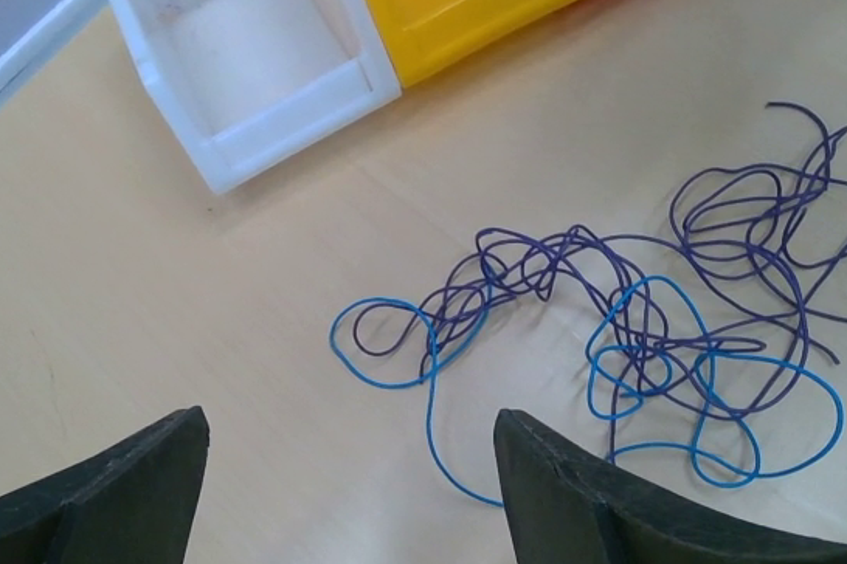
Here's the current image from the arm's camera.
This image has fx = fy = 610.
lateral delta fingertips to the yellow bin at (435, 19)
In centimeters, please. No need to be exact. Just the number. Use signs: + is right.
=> +4
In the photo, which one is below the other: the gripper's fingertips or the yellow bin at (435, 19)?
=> the gripper's fingertips
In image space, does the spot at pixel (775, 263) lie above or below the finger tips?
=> above
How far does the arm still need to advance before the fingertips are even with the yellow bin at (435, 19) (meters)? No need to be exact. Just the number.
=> 0.26
